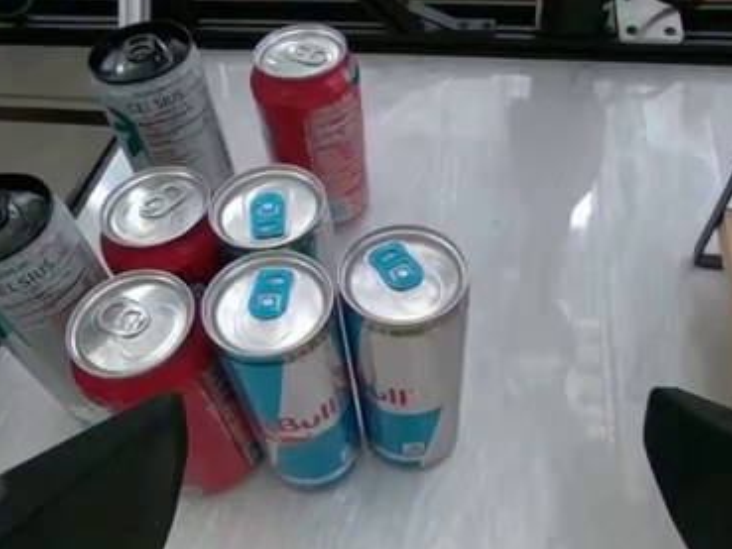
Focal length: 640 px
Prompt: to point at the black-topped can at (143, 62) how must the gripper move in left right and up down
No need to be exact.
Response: Left by 5 in, up by 3 in.

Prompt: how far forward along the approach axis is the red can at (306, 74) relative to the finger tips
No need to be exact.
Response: Around 11 in.

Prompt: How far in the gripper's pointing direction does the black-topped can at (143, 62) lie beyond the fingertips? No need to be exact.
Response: Around 10 in.

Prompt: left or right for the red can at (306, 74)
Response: Left.

